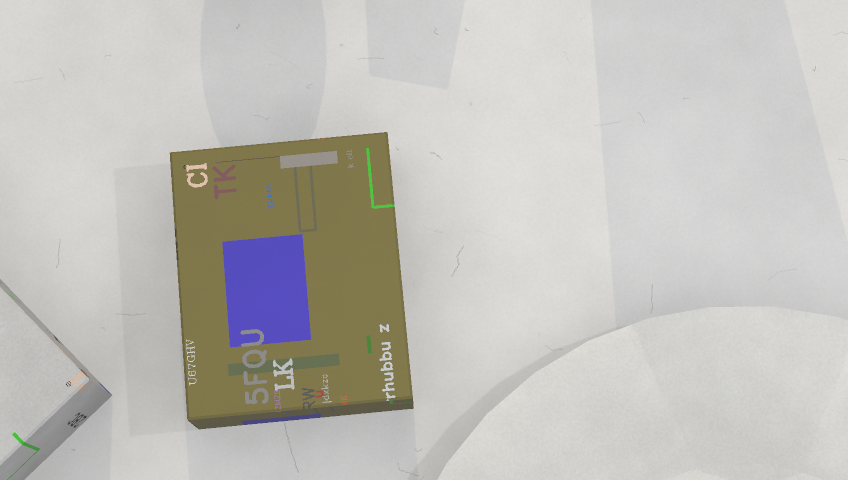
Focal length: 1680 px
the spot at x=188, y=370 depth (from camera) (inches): 21
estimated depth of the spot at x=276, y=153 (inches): 22
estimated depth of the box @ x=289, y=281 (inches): 21
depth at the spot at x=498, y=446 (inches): 21
